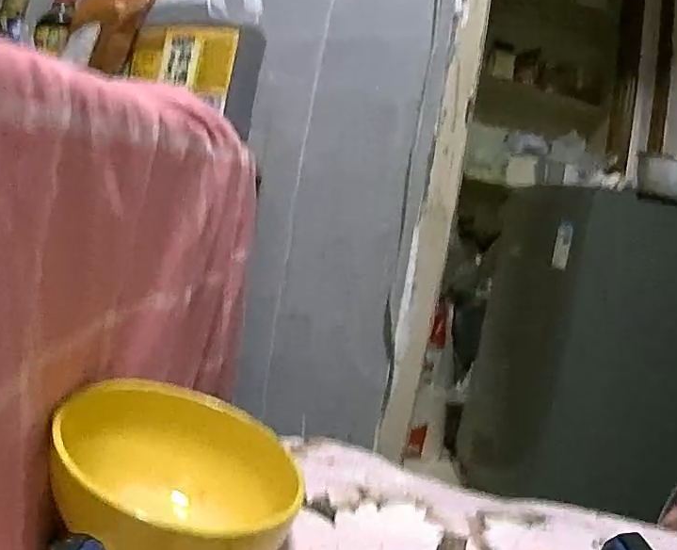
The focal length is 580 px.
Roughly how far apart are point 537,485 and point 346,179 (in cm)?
83.8

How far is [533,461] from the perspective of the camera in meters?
1.146

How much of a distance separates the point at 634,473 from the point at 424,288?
0.815 m

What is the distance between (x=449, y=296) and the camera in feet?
5.695

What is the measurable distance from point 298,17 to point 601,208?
71.3 centimetres

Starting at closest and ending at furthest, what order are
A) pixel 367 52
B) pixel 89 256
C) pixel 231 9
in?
pixel 89 256 → pixel 231 9 → pixel 367 52

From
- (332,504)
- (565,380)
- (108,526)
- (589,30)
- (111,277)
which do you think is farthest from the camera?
(589,30)

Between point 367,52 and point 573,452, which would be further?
point 573,452

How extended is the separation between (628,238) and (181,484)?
1.045 metres

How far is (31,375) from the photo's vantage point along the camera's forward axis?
0.735ft

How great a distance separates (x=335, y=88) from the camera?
0.713 m

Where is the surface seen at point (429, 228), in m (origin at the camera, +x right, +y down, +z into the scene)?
(0.117, -0.062, 0.741)

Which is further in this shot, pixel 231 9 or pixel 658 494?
pixel 658 494

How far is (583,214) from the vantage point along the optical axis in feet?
3.648

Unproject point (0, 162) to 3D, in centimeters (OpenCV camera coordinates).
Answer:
(-11.1, -4.2, 16.7)

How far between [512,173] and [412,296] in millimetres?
1447

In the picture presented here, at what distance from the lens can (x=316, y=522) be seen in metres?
0.332

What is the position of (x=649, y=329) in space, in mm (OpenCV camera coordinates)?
(665, 95, 1111)

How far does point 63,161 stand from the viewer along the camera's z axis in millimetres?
213

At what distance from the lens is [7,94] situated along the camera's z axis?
0.161m

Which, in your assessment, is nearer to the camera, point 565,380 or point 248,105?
point 248,105

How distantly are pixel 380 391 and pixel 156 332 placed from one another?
1.433 ft

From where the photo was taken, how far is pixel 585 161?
1.992 m
